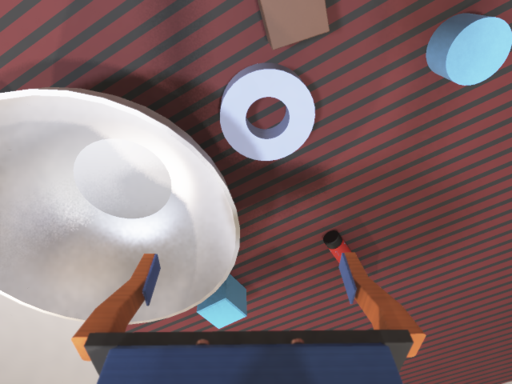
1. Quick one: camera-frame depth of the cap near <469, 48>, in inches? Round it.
8 inches
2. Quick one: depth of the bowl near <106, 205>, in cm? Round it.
28 centimeters
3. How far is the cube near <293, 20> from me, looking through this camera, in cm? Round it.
18 centimeters
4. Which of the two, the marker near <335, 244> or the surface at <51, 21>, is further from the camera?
the marker near <335, 244>
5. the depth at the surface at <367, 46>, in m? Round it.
0.22 meters
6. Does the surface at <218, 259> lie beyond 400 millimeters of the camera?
nope
